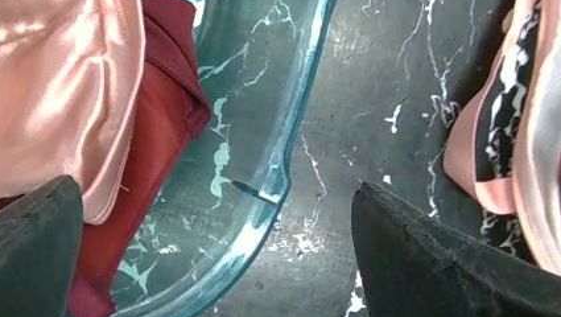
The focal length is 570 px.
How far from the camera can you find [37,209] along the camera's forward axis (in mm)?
116

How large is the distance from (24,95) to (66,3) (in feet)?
0.14

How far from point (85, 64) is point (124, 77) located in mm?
18

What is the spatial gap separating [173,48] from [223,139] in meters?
0.06

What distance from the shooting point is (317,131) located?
0.32 m

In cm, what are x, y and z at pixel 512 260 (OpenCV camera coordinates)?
(3.8, 1.7, 9.9)

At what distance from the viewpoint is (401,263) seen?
0.376 feet

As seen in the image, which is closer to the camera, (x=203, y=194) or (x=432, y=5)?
(x=203, y=194)

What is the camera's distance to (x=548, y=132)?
344mm

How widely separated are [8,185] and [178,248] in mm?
101

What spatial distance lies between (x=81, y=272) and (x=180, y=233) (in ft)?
0.30

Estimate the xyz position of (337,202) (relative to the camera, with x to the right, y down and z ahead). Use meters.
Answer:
(0.031, 0.024, 0.326)

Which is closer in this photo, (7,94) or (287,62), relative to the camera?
(7,94)

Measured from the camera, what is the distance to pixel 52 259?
123 mm

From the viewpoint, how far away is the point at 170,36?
25.9cm

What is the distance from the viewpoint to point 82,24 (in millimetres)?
229

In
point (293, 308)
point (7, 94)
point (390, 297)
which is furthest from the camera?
point (293, 308)

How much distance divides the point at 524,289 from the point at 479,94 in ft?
0.92

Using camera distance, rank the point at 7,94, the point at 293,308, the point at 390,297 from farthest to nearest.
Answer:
the point at 293,308, the point at 7,94, the point at 390,297

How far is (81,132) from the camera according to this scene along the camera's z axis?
22.8cm

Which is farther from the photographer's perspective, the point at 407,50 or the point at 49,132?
the point at 407,50

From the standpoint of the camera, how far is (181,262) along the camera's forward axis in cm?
29.9

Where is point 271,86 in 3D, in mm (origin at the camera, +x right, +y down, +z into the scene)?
(-6, -38, 303)
